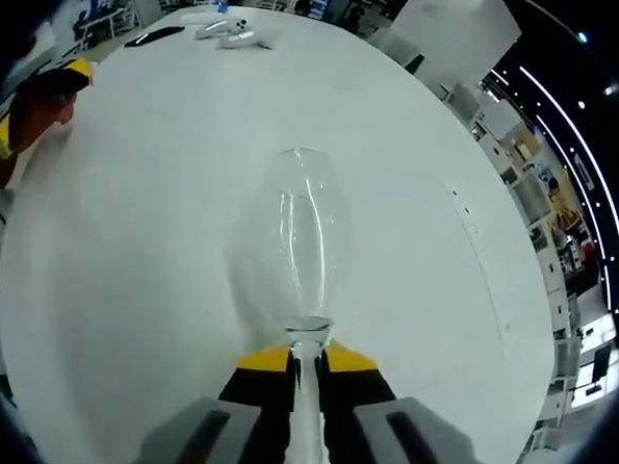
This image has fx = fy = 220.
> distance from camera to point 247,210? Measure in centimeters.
That's 16 centimeters.
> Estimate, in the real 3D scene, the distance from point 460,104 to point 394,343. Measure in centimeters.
251 centimeters
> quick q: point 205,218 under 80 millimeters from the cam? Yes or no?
no
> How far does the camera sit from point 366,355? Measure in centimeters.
The depth is 14 centimeters.
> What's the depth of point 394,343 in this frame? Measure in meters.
Maybe 0.16 meters.
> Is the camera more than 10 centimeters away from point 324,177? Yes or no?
yes
